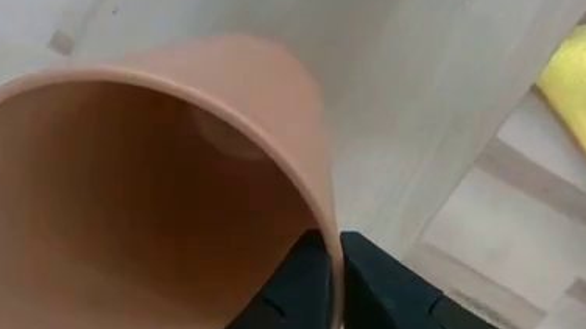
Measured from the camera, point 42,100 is 11.0 centimetres away.
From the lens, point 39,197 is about 13.2 centimetres away.
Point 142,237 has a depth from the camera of 16.4 centimetres.
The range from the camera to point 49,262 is 13.3 centimetres.
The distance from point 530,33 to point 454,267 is 14.6 centimetres.
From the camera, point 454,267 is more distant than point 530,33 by 8.0 centimetres.
